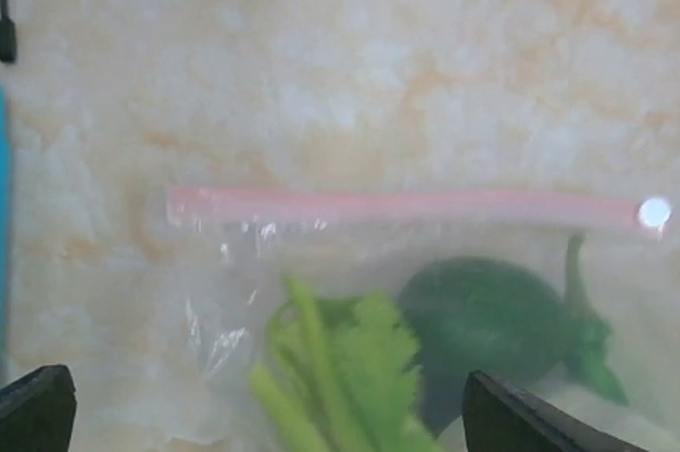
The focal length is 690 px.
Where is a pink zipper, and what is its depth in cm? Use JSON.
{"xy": [198, 204], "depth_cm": 35.6}
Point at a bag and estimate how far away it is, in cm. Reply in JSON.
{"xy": [366, 296], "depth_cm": 35.4}
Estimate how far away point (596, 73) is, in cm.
41.1
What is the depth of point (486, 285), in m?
0.350
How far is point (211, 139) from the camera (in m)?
0.365
